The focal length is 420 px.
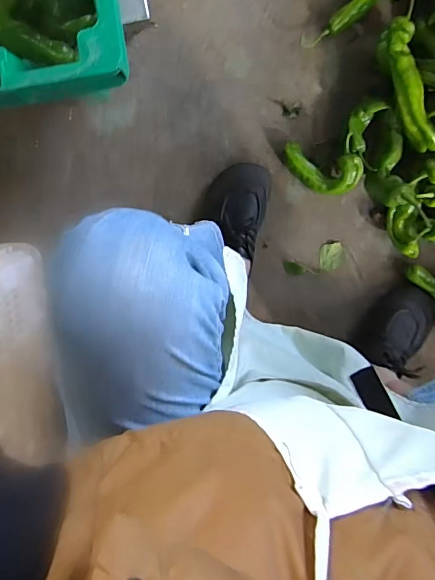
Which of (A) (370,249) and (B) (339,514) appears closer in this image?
(B) (339,514)

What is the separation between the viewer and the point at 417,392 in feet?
2.235

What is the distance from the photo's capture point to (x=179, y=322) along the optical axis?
1.035ft

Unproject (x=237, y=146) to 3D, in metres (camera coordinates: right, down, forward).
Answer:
(0.032, -0.251, 0.702)

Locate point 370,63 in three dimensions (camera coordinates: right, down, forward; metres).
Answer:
(0.243, -0.370, 0.672)

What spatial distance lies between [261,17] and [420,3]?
0.229m

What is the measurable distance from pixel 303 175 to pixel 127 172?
297mm

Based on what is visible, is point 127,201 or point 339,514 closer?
point 339,514

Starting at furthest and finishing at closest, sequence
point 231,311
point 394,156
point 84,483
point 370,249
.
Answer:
point 370,249 > point 394,156 > point 231,311 > point 84,483

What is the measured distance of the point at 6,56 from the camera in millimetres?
286

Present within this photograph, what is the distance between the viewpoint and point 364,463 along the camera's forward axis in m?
0.256

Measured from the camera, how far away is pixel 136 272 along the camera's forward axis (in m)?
0.285

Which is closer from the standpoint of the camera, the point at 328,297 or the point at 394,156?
the point at 394,156

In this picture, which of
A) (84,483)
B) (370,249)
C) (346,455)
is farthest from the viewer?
(370,249)

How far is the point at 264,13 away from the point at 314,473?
2.185 feet

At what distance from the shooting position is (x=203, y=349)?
0.369m

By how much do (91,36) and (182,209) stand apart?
1.506ft

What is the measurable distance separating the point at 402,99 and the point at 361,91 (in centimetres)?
8.3

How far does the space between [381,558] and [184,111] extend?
642mm

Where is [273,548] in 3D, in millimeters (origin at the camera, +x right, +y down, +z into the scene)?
(20, 104, 198)

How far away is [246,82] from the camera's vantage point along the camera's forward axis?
668mm

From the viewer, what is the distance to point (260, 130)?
0.695 meters

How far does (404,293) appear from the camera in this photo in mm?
795
